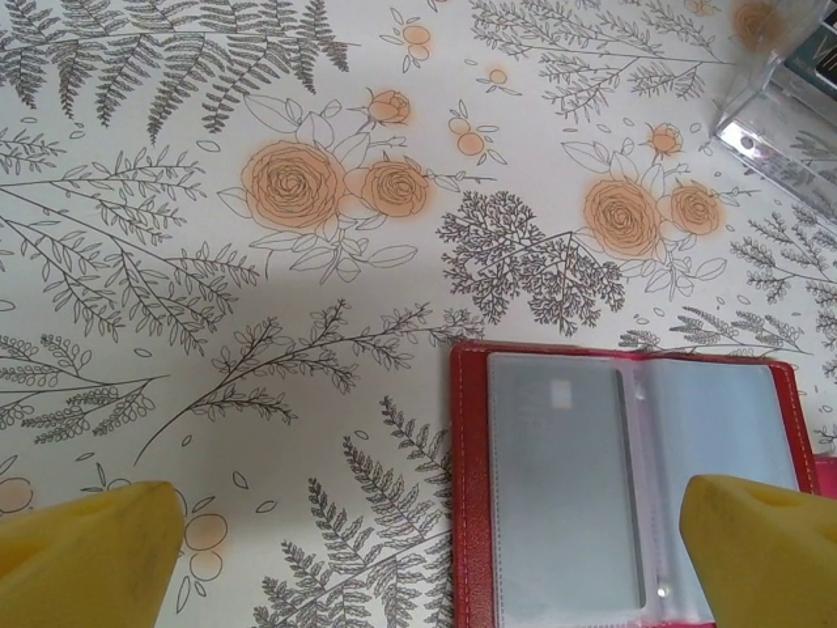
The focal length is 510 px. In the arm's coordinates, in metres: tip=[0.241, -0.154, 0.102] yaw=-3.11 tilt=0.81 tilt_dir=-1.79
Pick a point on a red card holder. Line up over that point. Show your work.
Red card holder: at (475, 609)
Going straight down, the gripper lands at: (367, 495)
Offset right in the image ≈ 0.036 m
Offset up in the image ≈ -0.037 m
Image right, in the arm's axes = (cos(yaw), sin(yaw)) = (cos(-3.11), sin(-3.11)) = (-1.000, -0.032)
Image up, in the arm's axes = (-sin(yaw), cos(yaw)) = (0.032, -1.000)
Move = offset right × image right + offset up × image up = 0.036 × (-1.000, -0.032) + (-0.037) × (0.032, -1.000) = (-0.037, 0.036) m
New position = tip + move = (0.241, -0.154) + (-0.037, 0.036) = (0.204, -0.118) m
Length of the move = √((-0.037)² + 0.036²) = 0.052 m
Lined up already (within 0.02 m)? 0.052 ≥ 0.02, so no
